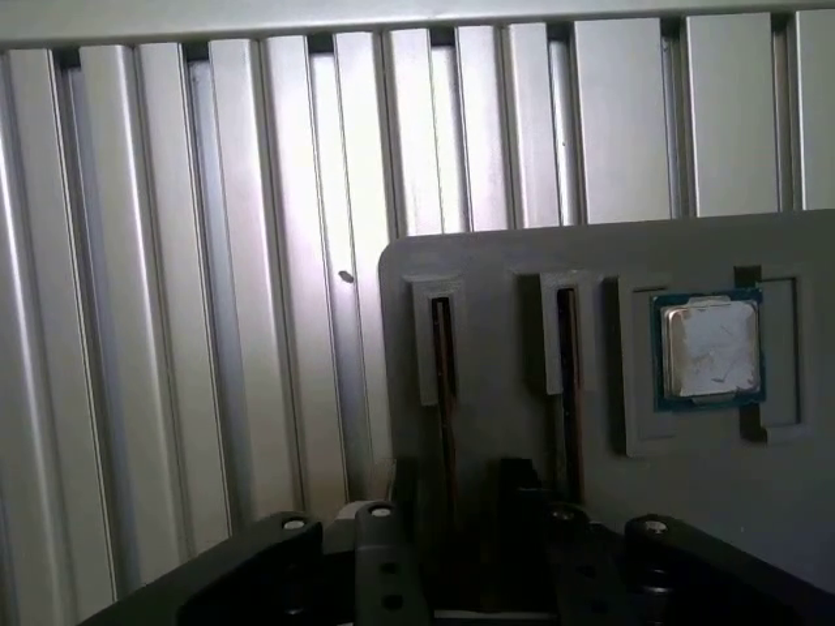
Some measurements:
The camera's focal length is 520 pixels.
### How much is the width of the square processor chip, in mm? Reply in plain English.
From the image, the width of the square processor chip is estimated at 34 mm.

